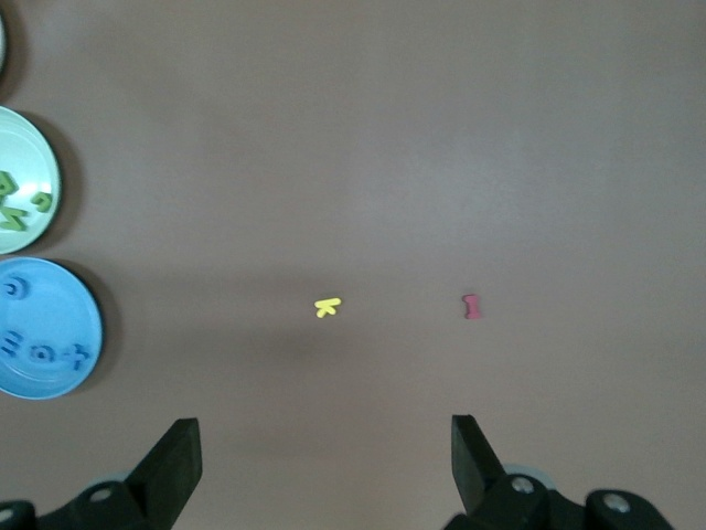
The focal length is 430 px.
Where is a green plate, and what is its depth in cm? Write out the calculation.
Location: (30, 182)
Endpoints: (30, 123), (30, 243)
Span in pixels = 243 − 123 = 120 px
Actual span ≈ 15.9 cm
Distance = focal length × actual span / span in pixels = 430 × 15.9 / 120 = 57.0 cm
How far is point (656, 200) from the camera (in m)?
0.543
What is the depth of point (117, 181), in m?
0.580
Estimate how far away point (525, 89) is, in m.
0.540
